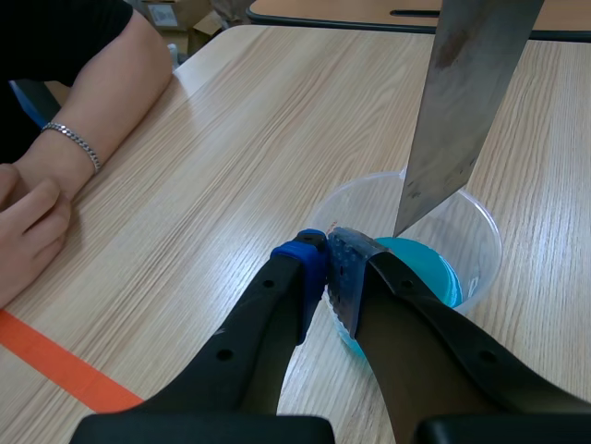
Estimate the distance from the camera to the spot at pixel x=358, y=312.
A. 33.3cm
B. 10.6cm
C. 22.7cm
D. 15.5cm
B. 10.6cm
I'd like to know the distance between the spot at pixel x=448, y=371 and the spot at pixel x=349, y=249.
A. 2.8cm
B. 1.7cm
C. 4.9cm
C. 4.9cm
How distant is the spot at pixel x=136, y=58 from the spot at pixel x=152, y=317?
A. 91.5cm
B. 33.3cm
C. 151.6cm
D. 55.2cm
B. 33.3cm
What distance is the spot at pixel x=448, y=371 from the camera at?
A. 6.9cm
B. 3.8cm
A. 6.9cm
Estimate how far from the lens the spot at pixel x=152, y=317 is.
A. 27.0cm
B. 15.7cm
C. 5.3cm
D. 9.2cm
A. 27.0cm
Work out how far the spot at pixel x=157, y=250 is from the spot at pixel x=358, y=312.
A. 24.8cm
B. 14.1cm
A. 24.8cm
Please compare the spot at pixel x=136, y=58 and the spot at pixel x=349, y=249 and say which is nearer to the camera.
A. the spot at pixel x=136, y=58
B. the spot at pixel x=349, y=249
B. the spot at pixel x=349, y=249
